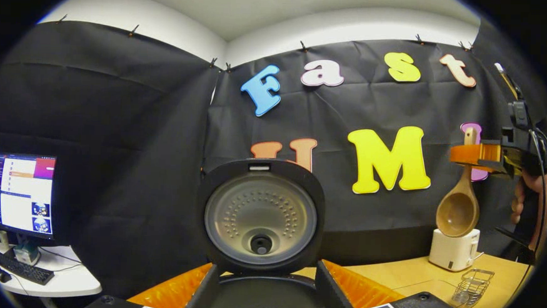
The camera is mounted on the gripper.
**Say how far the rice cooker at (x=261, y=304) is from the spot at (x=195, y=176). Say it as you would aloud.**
eighty-six centimetres

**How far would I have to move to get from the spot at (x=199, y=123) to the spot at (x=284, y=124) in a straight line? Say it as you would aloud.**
fifty centimetres

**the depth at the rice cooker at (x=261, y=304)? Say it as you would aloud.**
twenty-seven centimetres

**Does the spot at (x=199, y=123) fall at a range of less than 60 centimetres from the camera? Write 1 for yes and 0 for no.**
0

